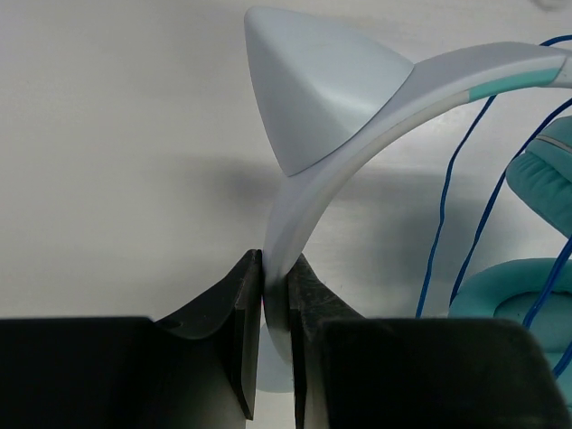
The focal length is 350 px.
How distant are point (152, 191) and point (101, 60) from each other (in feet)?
0.28

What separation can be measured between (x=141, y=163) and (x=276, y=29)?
0.505 feet

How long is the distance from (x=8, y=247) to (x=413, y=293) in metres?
0.26

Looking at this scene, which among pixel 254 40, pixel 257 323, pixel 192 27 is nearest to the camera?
pixel 254 40

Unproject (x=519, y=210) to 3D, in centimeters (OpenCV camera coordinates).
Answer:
(15.6, -0.2, 23.3)

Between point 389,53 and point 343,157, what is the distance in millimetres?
33

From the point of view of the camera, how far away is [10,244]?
0.22 m

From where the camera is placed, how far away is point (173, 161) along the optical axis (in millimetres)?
221

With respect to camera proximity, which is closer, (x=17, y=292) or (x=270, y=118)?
(x=270, y=118)

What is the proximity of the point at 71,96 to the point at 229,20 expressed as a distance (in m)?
0.11

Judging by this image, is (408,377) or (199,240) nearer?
(408,377)

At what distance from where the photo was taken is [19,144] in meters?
0.22

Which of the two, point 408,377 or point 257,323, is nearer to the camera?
point 408,377

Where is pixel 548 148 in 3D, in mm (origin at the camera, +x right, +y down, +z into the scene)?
(90, -23, 119)

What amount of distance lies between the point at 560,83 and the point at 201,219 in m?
0.19

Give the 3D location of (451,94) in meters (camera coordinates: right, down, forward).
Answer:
(0.042, -0.031, 0.089)

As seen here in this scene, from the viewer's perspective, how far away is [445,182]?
0.23 metres

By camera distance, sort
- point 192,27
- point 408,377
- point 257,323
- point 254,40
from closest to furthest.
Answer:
point 408,377 < point 254,40 < point 257,323 < point 192,27

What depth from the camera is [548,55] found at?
0.284 ft

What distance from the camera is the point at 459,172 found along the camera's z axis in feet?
0.75

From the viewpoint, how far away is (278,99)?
100 millimetres

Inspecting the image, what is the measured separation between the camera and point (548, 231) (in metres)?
0.23

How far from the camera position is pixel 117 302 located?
0.23 m
